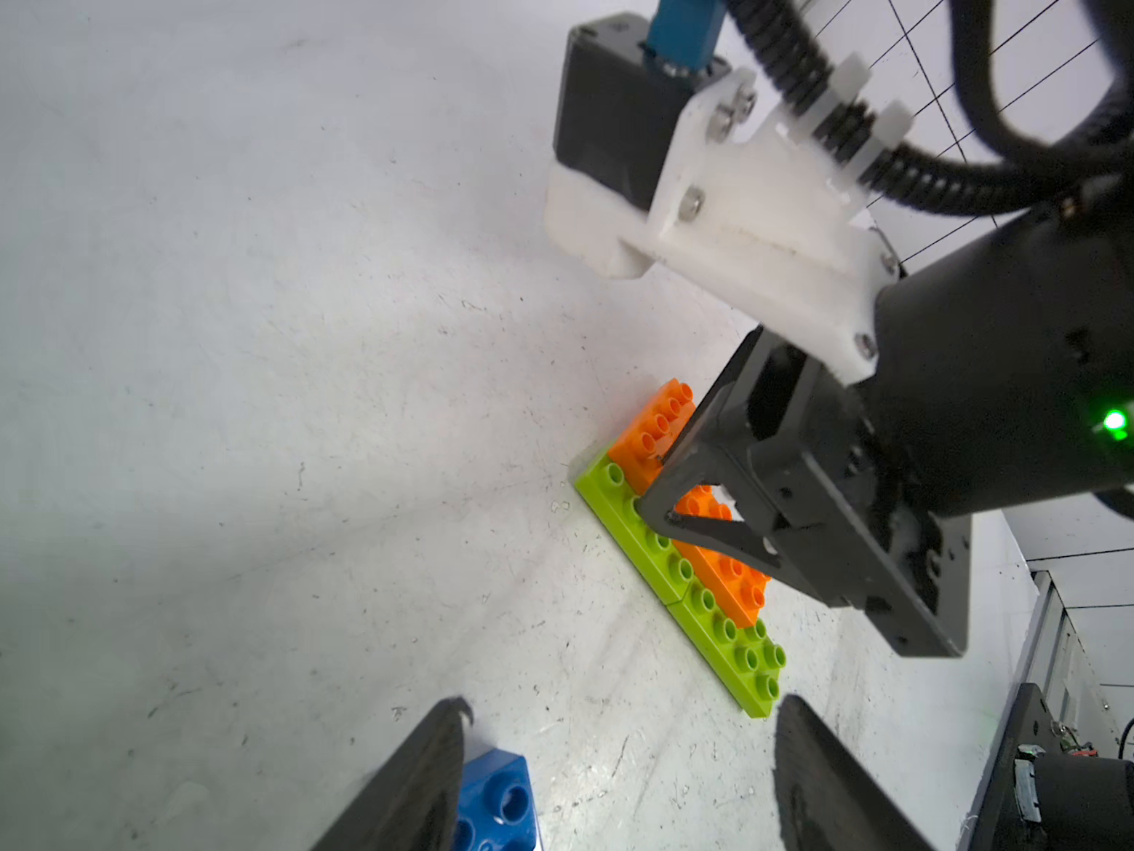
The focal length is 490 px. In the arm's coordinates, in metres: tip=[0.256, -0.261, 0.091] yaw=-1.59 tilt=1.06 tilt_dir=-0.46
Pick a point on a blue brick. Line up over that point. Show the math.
Blue brick: at (497, 844)
Where the gripper would land: (448, 703)
Gap right in the image ~ 0.009 m
Gap up in the image ~ -0.030 m
Image right, in the arm's axes = (cos(yaw), sin(yaw)) = (cos(-1.59), sin(-1.59)) = (-0.019, -1.000)
Image up, in the arm's axes = (-sin(yaw), cos(yaw)) = (1.000, -0.019)
Move = gap right * image right + gap up * image up = 0.009 * (-0.019, -1.000) + (-0.030) * (1.000, -0.019) = (-0.030, -0.008) m
Goal = tip + move = (0.256, -0.261) + (-0.030, -0.008) = (0.226, -0.269) m
Distance to move = sqrt((-0.030)**2 + (-0.008)**2) = 0.031 m
Lined up before the move (within 0.02 m)? 0.031 >= 0.02, so no
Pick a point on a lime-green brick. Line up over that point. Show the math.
Lime-green brick: at (603, 486)
Where the gripper would land: (448, 703)
Gap right in the image ~ 0.049 m
Gap up in the image ~ 0.071 m
Image right, in the arm's axes = (cos(yaw), sin(yaw)) = (cos(-1.59), sin(-1.59)) = (-0.019, -1.000)
Image up, in the arm's axes = (-sin(yaw), cos(yaw)) = (1.000, -0.019)
Move = gap right * image right + gap up * image up = 0.049 * (-0.019, -1.000) + 0.071 * (1.000, -0.019) = (0.070, -0.050) m
Goal = tip + move = (0.256, -0.261) + (0.070, -0.050) = (0.326, -0.311) m
Distance to move = sqrt(0.070**2 + (-0.050)**2) = 0.086 m
Lined up before the move (within 0.02 m)? 0.086 >= 0.02, so no
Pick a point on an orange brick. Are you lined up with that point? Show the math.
Orange brick: at (642, 447)
Where the gripper would land: (448, 703)
Gap right in the image ~ 0.061 m
Gap up in the image ~ 0.086 m
Image right, in the arm's axes = (cos(yaw), sin(yaw)) = (cos(-1.59), sin(-1.59)) = (-0.019, -1.000)
Image up, in the arm's axes = (-sin(yaw), cos(yaw)) = (1.000, -0.019)
Move = gap right * image right + gap up * image up = 0.061 * (-0.019, -1.000) + 0.086 * (1.000, -0.019) = (0.085, -0.063) m
Goal = tip + move = (0.256, -0.261) + (0.085, -0.063) = (0.341, -0.324) m
Distance to move = sqrt(0.085**2 + (-0.063)**2) = 0.106 m
Lined up (within 0.02 m)? 0.106 >= 0.02, so no
